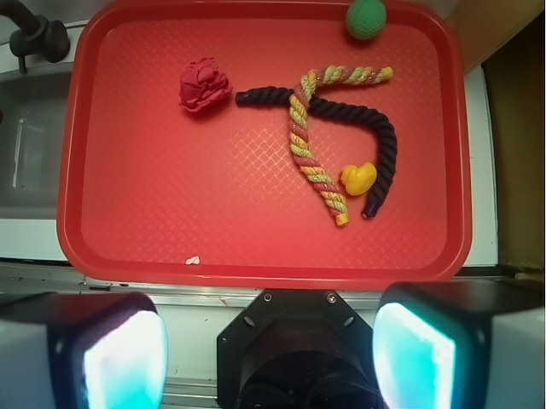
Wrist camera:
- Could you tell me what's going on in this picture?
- A red tray holds two twisted ropes, one dark and one multicoloured, along with a green ball, a crumpled red item and a small yellow object. A tiny pale scrap also lies on the tray. Two brightly glowing gripper fingers show at the bottom of the view.
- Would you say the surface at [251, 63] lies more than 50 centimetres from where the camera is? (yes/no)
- no
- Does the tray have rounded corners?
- Yes, it does
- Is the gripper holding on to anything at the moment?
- No, nothing
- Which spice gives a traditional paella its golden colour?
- Saffron
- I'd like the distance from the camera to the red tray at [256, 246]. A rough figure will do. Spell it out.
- twenty-eight centimetres
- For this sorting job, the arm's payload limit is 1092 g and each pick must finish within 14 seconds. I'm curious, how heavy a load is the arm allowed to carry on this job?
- The arm's payload limit is 1092 g.
